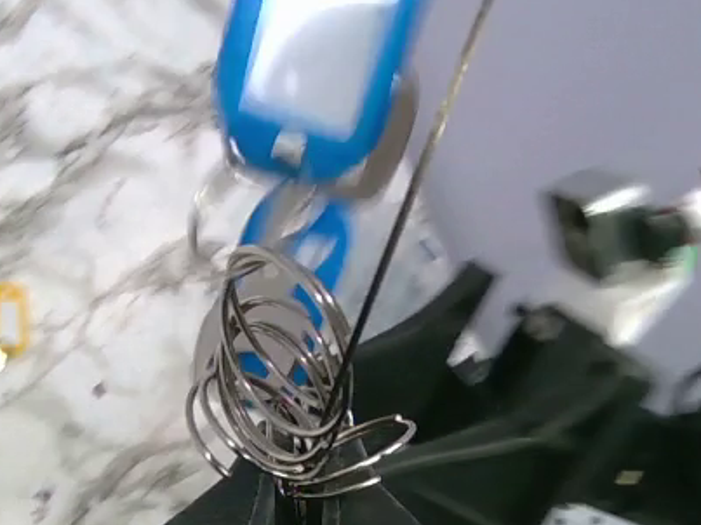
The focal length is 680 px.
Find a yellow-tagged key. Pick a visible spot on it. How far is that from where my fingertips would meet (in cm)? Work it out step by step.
Where the fingertips would meet: pixel (310, 439), depth ≈ 14.9 cm
Yellow-tagged key: pixel (9, 308), depth ≈ 43.4 cm
Ahead = object depth - fingertip depth = 43.4 - 14.9 = 28.5 cm
Right of the fingertips ≈ -20.6 cm
Down from the fingertips ≈ -4.7 cm
Straight-line distance = √(ahead² + right² + down²) = √(28.5² + (-20.6)² + (-4.7)²) = 35.5 cm
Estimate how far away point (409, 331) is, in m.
0.33
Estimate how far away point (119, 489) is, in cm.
46.4
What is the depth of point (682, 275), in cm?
28.0
